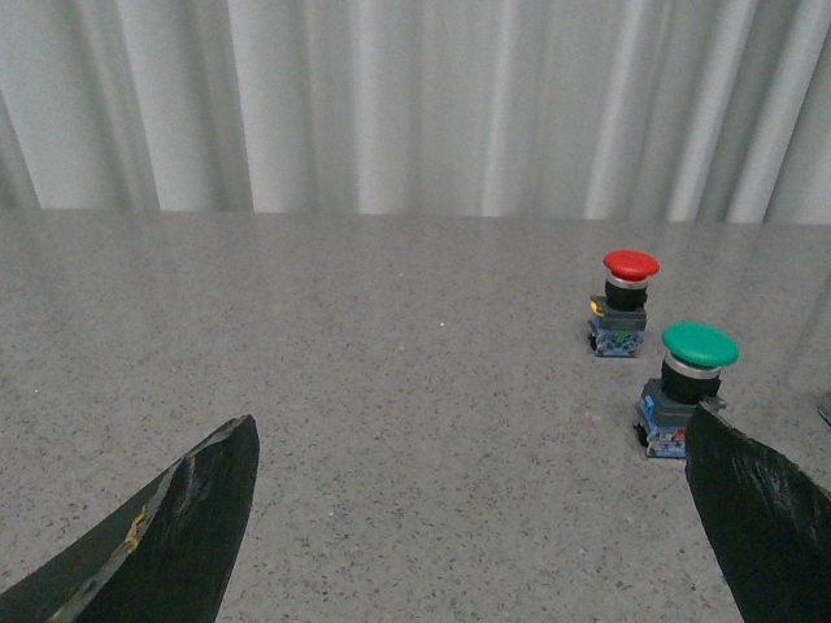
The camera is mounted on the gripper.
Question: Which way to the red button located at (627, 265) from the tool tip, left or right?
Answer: Right

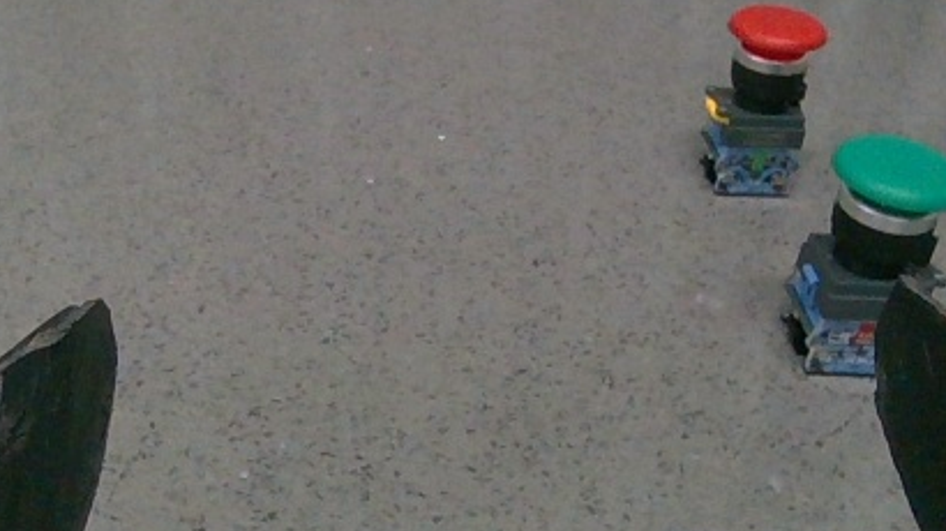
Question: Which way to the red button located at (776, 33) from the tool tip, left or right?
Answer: Right

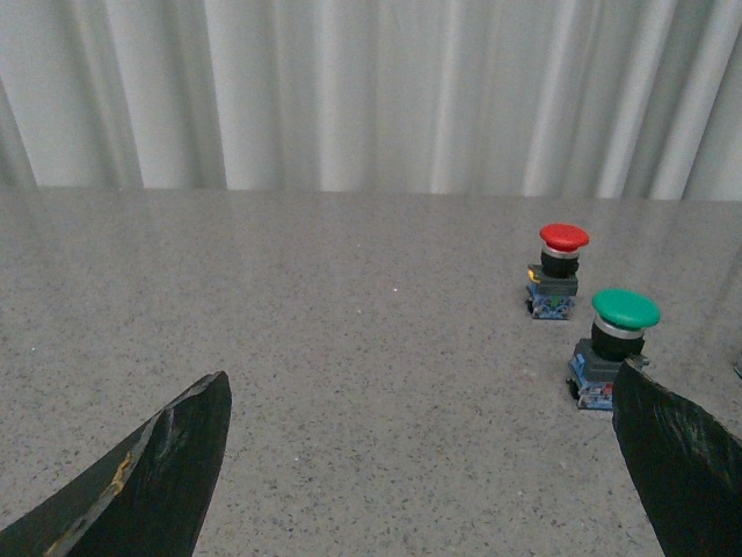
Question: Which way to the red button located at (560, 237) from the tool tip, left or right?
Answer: Right

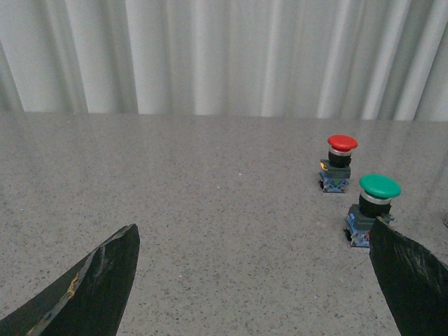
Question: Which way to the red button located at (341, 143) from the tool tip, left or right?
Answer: Right

